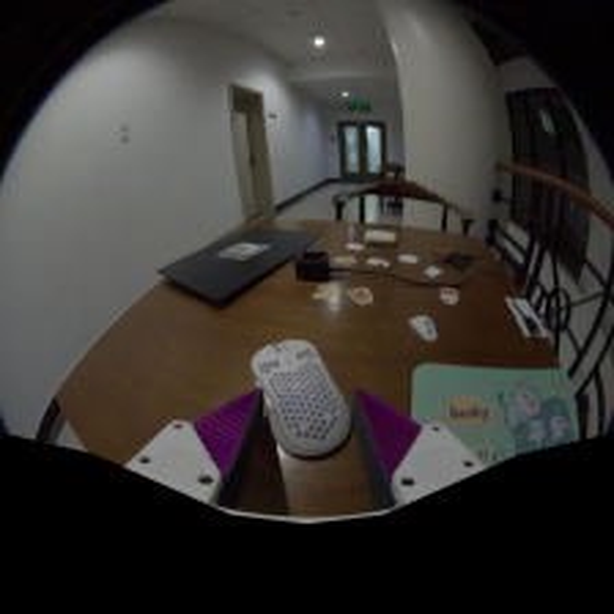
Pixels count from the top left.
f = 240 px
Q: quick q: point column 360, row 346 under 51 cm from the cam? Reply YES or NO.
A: YES
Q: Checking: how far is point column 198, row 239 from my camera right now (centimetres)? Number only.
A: 227.0
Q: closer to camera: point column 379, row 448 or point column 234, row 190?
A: point column 379, row 448
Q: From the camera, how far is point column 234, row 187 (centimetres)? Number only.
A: 262.1
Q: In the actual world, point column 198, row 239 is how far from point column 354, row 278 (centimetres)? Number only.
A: 234.1
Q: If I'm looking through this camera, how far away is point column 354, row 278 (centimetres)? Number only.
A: 37.9
